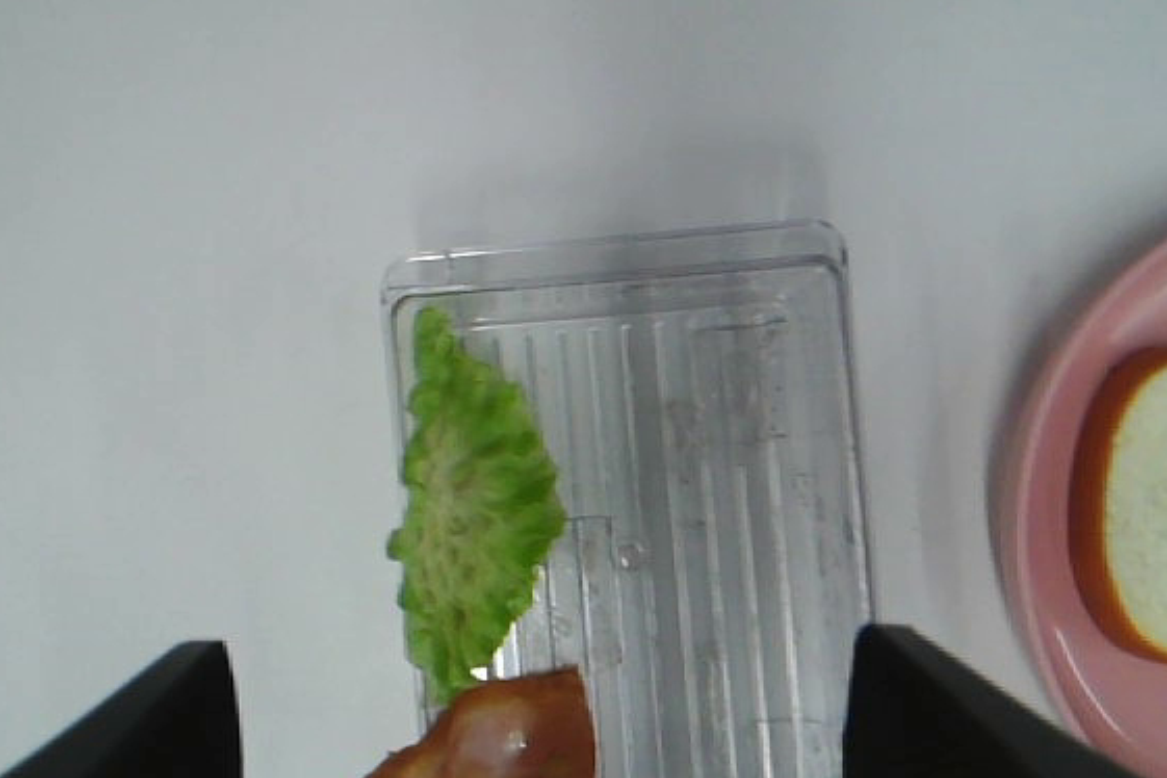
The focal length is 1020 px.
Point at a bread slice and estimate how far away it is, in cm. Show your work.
Position in the image: (1136, 485)
Opposite edges: (1136, 352), (1136, 652)
Apparent span = 652 - 352 = 300 px
Physical span: about 9.3 cm
Distance = focal length * physical span / apparent span = 1020 * 9.3 / 300 = 31.6 cm
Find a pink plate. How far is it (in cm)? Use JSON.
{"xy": [1136, 708], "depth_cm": 32.8}
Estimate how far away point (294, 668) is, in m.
0.341
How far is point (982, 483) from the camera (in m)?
0.337
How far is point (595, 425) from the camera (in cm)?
33.9
